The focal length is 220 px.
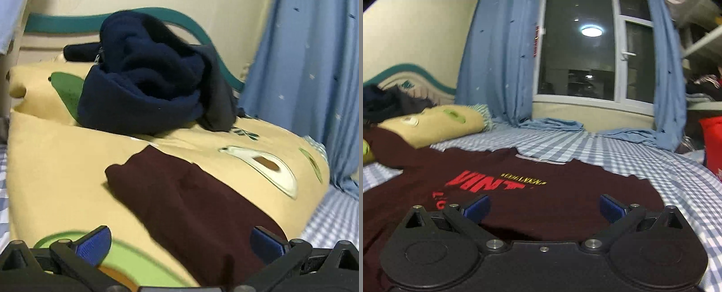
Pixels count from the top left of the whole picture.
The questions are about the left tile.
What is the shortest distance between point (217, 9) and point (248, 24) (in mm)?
317

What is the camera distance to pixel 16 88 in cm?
30.5

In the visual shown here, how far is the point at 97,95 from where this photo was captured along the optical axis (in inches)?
10.89

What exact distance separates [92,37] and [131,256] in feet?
3.149

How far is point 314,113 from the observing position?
1.109 meters

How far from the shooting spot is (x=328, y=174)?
646mm

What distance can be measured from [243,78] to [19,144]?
146.3cm

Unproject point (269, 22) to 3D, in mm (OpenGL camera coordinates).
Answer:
(626, 898, -1283)

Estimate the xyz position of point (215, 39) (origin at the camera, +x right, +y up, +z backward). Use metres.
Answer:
(0.205, 0.634, -1.171)

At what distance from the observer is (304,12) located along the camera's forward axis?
1098mm

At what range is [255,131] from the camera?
20.98 inches

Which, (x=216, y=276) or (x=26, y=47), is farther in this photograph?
(x=26, y=47)

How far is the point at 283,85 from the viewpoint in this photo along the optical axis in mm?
1272

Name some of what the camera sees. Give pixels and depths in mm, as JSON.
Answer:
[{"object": "yellow quilt", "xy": [60, 177], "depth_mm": 175}, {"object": "teal-edged headboard", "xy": [66, 19], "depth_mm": 721}]

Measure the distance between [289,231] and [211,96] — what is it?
0.304 meters

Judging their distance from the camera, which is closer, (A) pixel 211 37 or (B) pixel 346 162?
(B) pixel 346 162

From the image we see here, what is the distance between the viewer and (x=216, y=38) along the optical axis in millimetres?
1169

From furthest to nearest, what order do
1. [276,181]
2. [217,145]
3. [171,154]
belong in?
[217,145], [276,181], [171,154]
